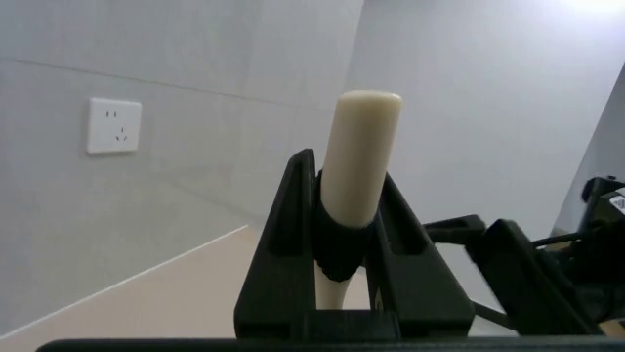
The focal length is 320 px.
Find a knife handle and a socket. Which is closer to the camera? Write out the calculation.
Knife handle: pixel (359, 147), depth: about 6.8 cm
Socket: pixel (114, 125), depth: about 52.8 cm
Compare the depths: 6.8 < 52.8
Closer to the camera: knife handle
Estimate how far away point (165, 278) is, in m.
0.689
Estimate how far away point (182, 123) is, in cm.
66.9
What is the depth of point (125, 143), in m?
0.557
